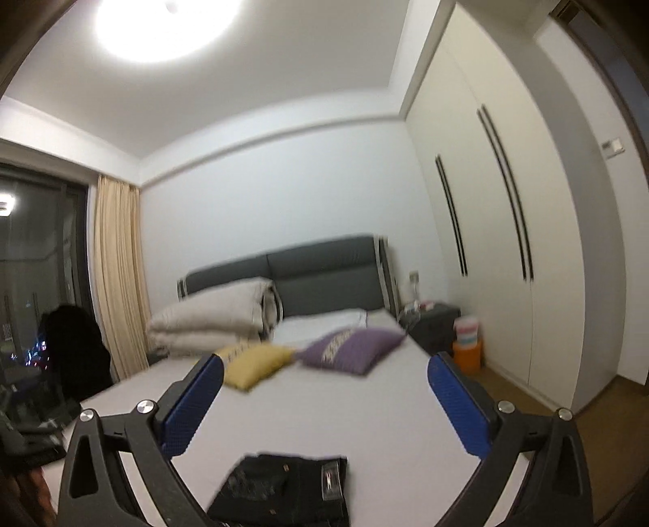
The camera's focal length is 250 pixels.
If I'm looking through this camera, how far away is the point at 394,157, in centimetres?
214.6 cm
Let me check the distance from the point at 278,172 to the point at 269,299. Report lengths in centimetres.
118.4 cm
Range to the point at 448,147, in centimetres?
152.6 cm
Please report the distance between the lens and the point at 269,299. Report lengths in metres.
1.890 m
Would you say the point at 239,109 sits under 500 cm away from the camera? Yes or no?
yes
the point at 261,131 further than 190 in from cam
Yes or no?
no
